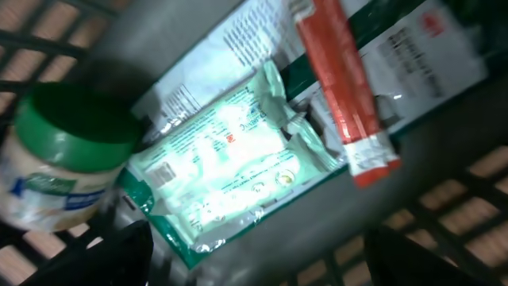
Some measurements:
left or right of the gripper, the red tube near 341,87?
Right
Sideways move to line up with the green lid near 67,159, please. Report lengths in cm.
10.7 centimeters left
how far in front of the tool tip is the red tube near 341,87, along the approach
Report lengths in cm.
9.1 centimeters
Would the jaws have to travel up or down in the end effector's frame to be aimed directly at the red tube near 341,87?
Up
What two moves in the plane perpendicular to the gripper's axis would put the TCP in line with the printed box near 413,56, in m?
0.099 meters right, 0.051 meters up
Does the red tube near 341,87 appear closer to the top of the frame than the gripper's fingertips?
Yes
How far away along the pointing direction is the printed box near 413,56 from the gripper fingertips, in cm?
9.7 centimeters
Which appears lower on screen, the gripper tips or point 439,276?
Point 439,276
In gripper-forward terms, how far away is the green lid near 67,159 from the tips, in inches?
2.2 inches
